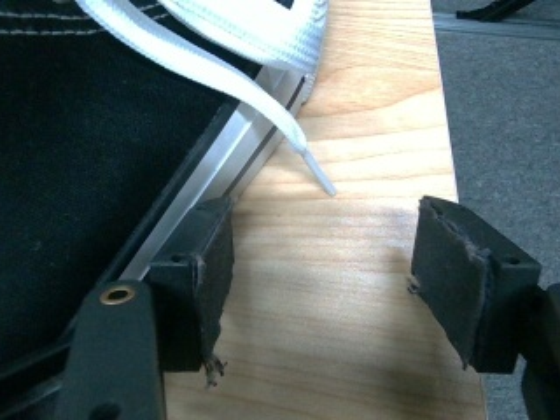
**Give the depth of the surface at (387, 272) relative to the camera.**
10.7 centimeters

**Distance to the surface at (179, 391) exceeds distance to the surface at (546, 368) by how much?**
3.2 centimeters

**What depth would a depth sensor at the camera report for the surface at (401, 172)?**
12.4 centimeters

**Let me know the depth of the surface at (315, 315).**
10.2 centimeters

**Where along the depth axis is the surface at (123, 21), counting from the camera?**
7.8 centimeters

